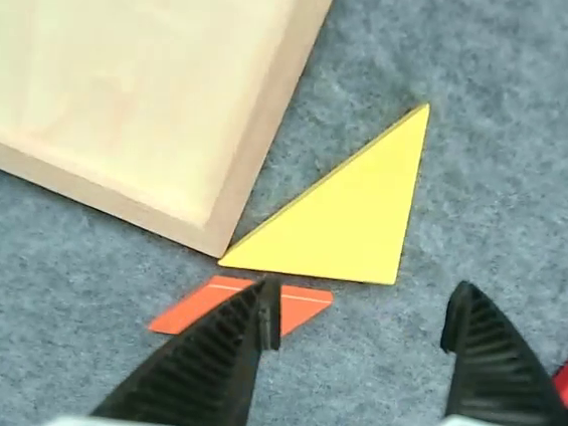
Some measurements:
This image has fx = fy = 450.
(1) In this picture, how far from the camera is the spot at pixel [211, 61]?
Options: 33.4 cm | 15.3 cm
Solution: 15.3 cm
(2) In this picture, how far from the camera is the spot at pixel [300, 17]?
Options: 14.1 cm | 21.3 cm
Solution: 14.1 cm
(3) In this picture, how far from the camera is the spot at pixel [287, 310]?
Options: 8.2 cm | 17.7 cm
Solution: 17.7 cm
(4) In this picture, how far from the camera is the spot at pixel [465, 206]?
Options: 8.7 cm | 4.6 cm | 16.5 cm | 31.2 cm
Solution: 16.5 cm
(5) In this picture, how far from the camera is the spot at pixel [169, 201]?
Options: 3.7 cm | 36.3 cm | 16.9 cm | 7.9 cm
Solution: 16.9 cm
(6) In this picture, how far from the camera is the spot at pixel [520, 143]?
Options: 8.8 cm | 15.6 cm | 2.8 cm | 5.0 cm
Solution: 15.6 cm
